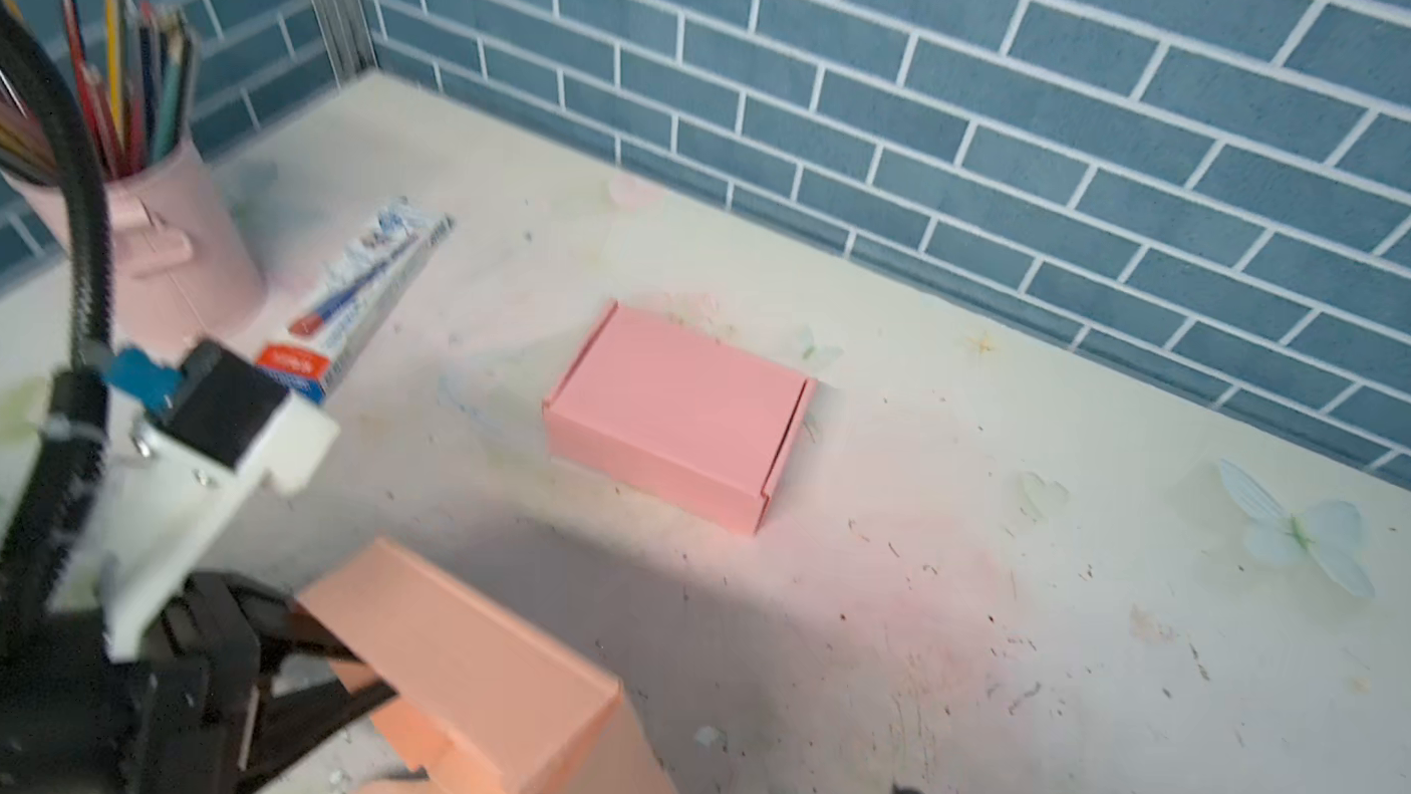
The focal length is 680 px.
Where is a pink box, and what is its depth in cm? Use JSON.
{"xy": [665, 410], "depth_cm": 43.5}
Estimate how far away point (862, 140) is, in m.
0.568
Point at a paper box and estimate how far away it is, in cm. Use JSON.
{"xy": [518, 724], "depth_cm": 18.6}
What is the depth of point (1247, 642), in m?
0.439
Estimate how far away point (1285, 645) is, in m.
0.441
